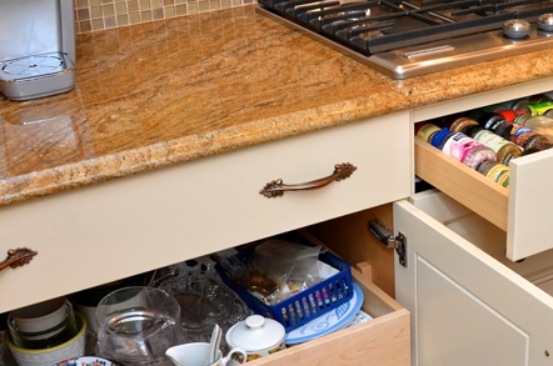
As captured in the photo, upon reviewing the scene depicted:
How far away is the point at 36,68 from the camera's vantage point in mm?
1490

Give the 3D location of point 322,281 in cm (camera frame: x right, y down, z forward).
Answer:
(7, 16, 150)

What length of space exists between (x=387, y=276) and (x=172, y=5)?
68 centimetres

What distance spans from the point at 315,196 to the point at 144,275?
0.43 meters

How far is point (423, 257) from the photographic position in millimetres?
1413

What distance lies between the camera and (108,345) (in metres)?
1.49

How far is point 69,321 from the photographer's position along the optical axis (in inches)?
60.2

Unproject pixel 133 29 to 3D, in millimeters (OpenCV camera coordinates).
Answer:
(-258, -281, 1792)

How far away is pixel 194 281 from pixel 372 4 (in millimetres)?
597

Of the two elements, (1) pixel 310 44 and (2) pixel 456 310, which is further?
(1) pixel 310 44

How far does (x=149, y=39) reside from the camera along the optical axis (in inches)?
67.9

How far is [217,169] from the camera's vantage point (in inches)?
52.2

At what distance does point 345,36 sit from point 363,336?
0.50 meters

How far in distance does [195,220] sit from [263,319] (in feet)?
0.65

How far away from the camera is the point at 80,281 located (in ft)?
4.28

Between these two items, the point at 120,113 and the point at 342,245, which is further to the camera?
the point at 342,245

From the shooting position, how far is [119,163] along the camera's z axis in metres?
1.25

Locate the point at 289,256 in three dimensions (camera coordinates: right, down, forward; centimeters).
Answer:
(2, 13, 164)

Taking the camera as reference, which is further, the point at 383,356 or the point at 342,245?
the point at 342,245

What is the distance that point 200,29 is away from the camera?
5.80ft

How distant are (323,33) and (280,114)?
1.18 ft
